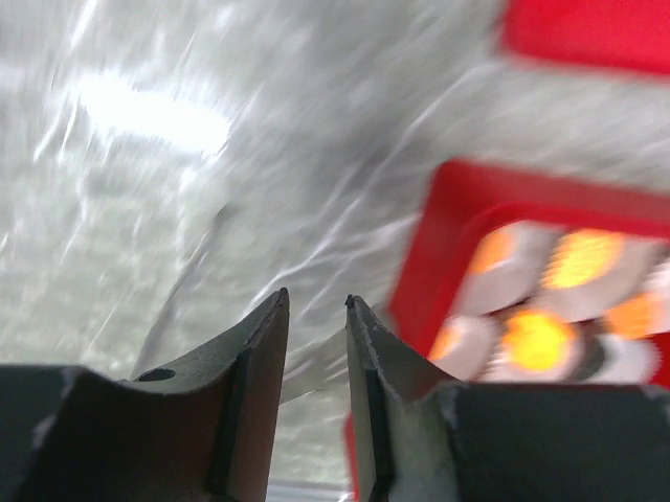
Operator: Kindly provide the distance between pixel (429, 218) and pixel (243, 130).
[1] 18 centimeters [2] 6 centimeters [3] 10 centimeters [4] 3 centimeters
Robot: 3
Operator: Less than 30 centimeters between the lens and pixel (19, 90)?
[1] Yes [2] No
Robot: 1
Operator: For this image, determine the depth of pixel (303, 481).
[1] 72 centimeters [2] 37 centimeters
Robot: 2
